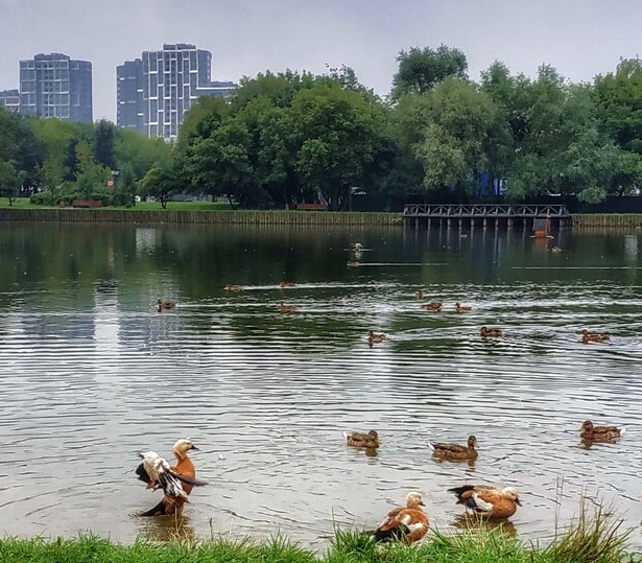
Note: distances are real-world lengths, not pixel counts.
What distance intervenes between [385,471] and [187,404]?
5.17m

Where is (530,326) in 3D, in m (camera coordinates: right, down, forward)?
(6.00, 1.29, 28.66)

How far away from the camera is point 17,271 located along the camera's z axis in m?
43.5

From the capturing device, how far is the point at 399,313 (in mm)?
30787

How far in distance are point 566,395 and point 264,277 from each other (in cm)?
2300

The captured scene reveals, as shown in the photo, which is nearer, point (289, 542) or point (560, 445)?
point (289, 542)

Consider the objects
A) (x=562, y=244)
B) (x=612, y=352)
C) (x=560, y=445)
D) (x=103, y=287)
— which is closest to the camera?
(x=560, y=445)

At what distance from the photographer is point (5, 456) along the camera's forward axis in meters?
14.3

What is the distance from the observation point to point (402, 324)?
93.6 feet

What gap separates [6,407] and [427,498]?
27.3 ft

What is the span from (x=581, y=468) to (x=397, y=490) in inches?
118

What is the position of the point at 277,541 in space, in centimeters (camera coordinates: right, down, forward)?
(-43, 252, 961)

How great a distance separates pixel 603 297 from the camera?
35.6m

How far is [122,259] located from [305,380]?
32.4 metres

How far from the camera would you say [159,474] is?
1191cm

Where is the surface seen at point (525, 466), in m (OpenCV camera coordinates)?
(2.95, 2.67, 14.44)

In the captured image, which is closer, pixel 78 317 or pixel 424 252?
pixel 78 317

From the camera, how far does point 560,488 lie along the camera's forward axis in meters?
13.4

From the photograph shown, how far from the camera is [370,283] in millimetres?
39421

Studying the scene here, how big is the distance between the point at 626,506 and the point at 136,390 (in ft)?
32.3

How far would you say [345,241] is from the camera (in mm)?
65402

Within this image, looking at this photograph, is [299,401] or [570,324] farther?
[570,324]

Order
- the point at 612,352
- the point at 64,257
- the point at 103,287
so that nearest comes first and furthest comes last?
the point at 612,352
the point at 103,287
the point at 64,257
